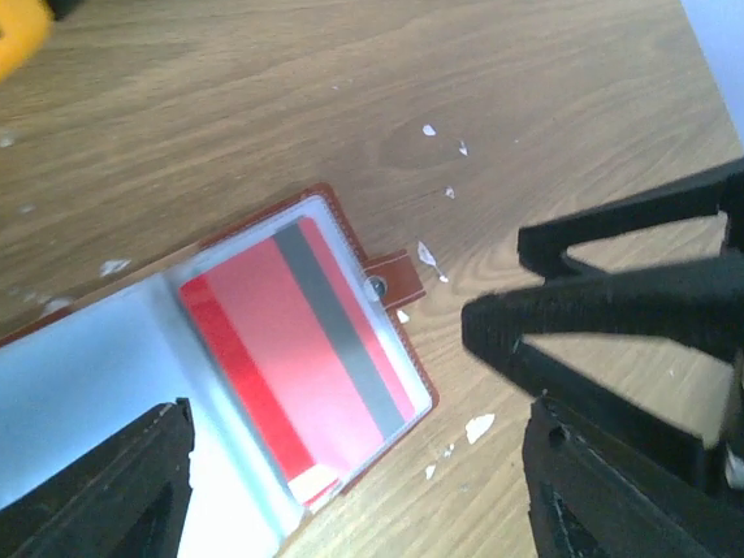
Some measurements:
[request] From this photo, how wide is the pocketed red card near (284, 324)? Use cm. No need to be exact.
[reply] My estimate is 5 cm.
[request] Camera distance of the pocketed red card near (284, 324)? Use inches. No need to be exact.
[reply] The camera is 7 in from the pocketed red card near (284, 324).
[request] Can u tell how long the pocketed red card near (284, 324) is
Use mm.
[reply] Probably 87 mm.
